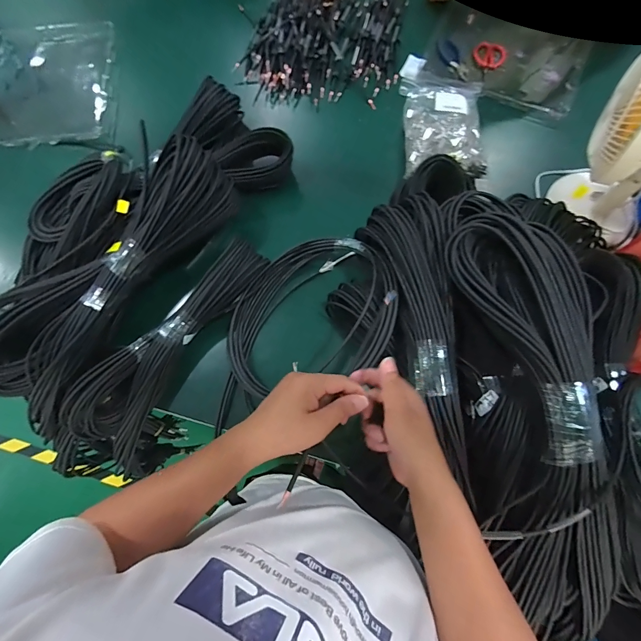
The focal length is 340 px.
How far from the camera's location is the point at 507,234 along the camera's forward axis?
18.14 inches

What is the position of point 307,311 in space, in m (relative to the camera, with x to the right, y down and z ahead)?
(-0.026, -0.019, 0.697)

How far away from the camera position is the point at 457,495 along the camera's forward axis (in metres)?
0.337

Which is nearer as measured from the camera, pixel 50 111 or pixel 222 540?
pixel 222 540

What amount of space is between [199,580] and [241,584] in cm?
2.9

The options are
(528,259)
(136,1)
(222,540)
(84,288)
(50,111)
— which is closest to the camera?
(222,540)

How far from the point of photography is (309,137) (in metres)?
0.821

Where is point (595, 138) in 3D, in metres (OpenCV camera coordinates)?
(0.456, -0.302, 0.566)

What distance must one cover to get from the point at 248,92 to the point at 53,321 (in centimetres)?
67.6

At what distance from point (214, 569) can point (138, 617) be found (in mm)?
55

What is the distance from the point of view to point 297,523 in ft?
1.099

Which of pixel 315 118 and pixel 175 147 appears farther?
pixel 315 118

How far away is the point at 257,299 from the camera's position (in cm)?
69.0

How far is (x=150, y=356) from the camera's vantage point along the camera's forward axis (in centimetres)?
61.1

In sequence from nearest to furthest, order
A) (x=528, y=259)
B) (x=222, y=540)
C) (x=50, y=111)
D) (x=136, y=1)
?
(x=222, y=540), (x=528, y=259), (x=50, y=111), (x=136, y=1)

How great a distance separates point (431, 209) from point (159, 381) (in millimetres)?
556

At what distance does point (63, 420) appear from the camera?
56.3 cm

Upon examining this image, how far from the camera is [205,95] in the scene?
28.21 inches

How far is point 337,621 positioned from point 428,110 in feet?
2.829

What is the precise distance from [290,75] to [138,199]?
47.7 cm

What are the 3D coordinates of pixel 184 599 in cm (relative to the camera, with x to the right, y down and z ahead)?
(-8.9, 18.2, 22.3)

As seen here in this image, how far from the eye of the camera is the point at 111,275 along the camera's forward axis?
23.68 inches

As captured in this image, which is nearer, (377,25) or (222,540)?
(222,540)
